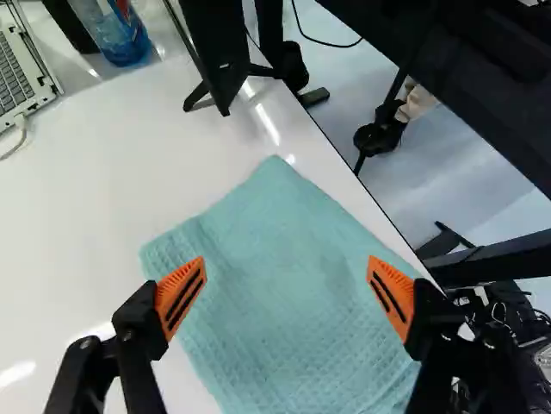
Q: what is distance of pixel (87, 348) to the camera
In metres, please.
A: about 0.097 m
Q: Give me the range from the camera to the white worktop near (86, 197). In metres, please.
A: about 0.247 m
Q: When you look at this photo, can you tell me which of the two, the blue bottle near (124, 39) or the green towel near (285, 285), is positioned farther away from the camera that took it?
A: the blue bottle
Q: how far away is the white worktop near (86, 197) from pixel (70, 309)
In metres, please.
A: about 0.127 m
Q: nearer the camera? pixel (208, 267) or pixel (327, 37)
A: pixel (208, 267)
Q: hey which is further back, pixel (368, 257) or pixel (170, 310)
A: pixel (368, 257)
